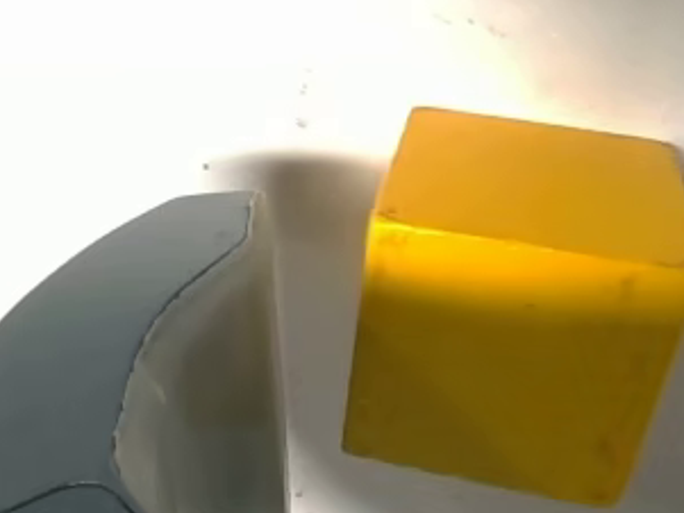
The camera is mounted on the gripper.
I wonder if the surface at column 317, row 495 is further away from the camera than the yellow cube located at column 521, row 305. yes
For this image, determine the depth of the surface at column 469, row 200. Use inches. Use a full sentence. Looking through the camera, the surface at column 469, row 200 is about 4.7 in away.
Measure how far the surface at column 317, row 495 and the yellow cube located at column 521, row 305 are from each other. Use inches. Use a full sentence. The real-world distance between the surface at column 317, row 495 and the yellow cube located at column 521, row 305 is approximately 3.8 in.
